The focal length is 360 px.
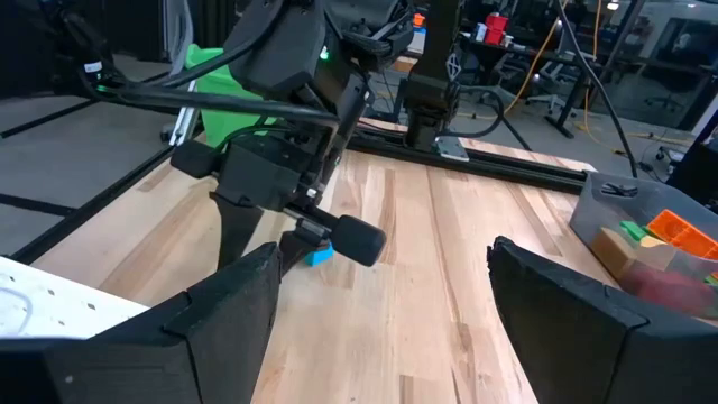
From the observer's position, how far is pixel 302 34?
209 mm

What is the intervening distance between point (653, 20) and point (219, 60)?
5892 mm

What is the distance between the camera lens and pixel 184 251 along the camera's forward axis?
35.1 cm

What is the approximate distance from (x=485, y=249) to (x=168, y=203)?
375mm

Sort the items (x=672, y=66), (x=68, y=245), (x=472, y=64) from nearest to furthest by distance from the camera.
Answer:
(x=68, y=245) → (x=472, y=64) → (x=672, y=66)

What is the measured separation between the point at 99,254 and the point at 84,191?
1.827 metres

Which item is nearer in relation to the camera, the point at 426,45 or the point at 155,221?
the point at 155,221

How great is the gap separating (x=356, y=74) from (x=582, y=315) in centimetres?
24.5

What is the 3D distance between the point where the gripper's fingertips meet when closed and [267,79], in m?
0.148

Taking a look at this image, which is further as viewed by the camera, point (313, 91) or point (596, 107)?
point (596, 107)

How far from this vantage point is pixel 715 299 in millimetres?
386

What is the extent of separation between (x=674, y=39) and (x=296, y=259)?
5958mm

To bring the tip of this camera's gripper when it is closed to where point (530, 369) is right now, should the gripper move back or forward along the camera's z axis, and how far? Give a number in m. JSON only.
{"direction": "back", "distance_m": 0.023}

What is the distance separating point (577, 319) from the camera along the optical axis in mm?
69

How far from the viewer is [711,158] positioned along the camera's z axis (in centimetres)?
266.8

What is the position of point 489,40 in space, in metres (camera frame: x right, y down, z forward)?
(1.285, -1.528, 3.509)

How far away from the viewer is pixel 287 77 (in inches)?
8.16

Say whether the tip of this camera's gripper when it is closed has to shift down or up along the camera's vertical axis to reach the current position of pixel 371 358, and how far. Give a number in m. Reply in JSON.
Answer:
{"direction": "down", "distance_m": 0.107}

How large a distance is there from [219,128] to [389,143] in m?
0.300

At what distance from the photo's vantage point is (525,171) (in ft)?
2.139

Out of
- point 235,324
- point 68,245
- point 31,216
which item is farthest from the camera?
point 31,216

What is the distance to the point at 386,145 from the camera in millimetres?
634

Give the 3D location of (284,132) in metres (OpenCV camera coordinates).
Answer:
(-0.053, -0.049, 0.268)

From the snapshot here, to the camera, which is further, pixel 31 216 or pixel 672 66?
pixel 672 66

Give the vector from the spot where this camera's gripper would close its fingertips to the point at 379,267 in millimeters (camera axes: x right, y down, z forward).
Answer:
(13, 53, 273)

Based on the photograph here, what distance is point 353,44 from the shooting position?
10.18 inches

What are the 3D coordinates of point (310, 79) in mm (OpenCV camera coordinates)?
(-27, -70, 214)
